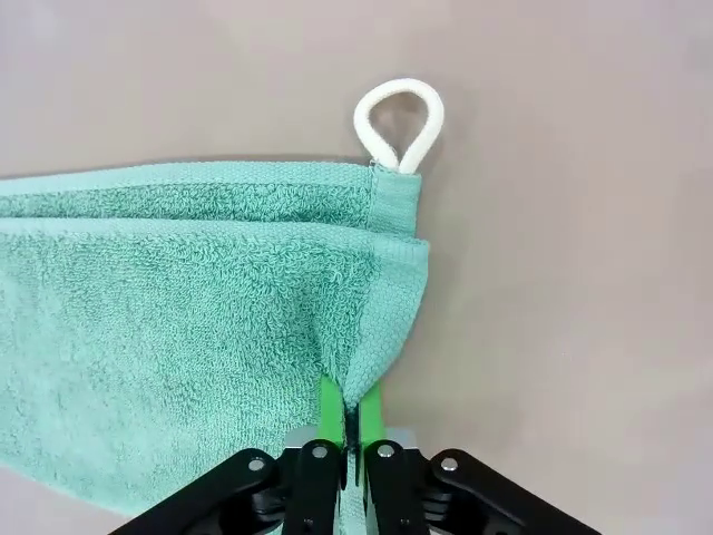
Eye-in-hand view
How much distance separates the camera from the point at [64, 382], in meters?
Looks like 0.144 meters.

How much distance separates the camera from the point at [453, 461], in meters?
Looks like 0.091 meters.

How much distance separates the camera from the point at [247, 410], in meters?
Looks like 0.142 meters.

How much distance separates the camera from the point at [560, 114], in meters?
Looks like 0.121 meters.

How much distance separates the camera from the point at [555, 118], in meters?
Looks like 0.122 meters.

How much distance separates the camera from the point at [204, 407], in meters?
Looks like 0.143 meters.

